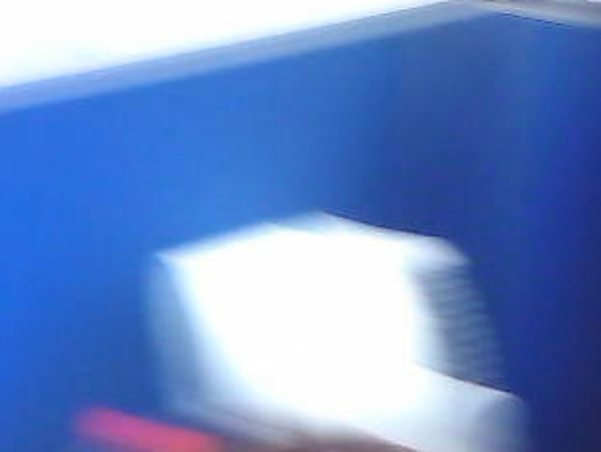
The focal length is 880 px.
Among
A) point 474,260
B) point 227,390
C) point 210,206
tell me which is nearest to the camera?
point 227,390

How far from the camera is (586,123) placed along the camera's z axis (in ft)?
2.161

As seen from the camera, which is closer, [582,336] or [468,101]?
[582,336]

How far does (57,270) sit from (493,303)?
39.6 centimetres

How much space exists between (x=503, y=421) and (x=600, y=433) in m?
0.136

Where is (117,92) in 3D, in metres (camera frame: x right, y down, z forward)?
(-0.144, -0.105, 0.691)

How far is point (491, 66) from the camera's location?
2.485 feet

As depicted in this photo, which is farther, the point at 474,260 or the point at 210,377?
the point at 474,260

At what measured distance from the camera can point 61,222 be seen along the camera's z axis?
706 millimetres

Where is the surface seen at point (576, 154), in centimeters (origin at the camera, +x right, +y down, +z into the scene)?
(20.7, -5.4, 67.7)

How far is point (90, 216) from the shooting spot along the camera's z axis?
0.716 metres

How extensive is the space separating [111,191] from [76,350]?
0.146 metres

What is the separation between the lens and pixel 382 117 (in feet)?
2.632

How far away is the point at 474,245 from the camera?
0.840 meters

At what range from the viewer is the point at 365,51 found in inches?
30.35

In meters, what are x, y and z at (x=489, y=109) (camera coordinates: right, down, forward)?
(0.162, -0.100, 0.772)

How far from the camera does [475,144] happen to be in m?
0.803

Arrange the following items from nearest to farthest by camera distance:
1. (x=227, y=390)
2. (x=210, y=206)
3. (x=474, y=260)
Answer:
(x=227, y=390), (x=210, y=206), (x=474, y=260)

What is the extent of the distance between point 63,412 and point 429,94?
1.429ft

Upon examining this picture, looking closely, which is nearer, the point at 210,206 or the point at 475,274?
the point at 210,206

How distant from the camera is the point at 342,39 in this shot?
2.488 feet

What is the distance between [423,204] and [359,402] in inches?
11.57

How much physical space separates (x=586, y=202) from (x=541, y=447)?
249 mm
